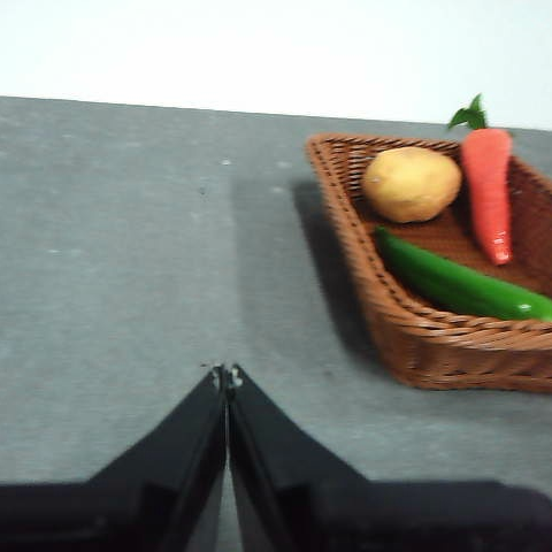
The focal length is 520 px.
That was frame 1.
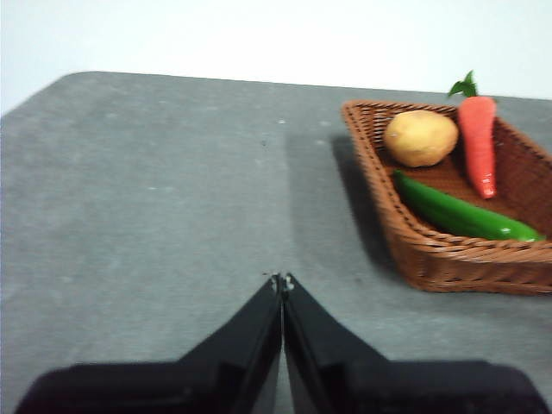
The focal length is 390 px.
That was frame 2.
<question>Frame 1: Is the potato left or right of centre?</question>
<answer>Right.</answer>
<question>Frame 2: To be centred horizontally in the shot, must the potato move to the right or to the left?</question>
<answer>Left.</answer>
